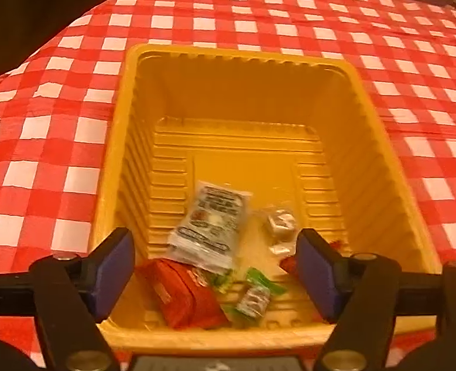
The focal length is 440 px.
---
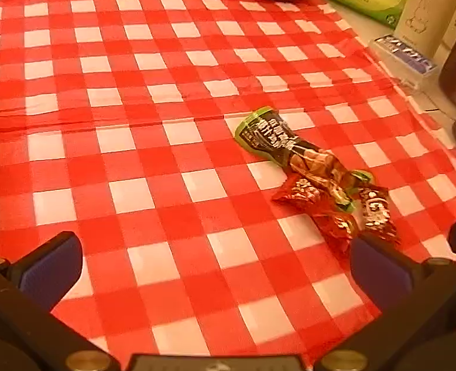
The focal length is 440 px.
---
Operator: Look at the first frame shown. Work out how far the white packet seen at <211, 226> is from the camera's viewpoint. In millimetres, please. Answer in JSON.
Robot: {"answer_mm": 296}
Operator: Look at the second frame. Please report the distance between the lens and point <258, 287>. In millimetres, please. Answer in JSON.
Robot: {"answer_mm": 280}
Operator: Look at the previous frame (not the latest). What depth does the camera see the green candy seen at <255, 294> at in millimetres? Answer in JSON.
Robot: {"answer_mm": 290}
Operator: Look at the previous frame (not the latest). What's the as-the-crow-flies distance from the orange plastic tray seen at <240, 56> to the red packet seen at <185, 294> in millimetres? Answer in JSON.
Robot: {"answer_mm": 222}
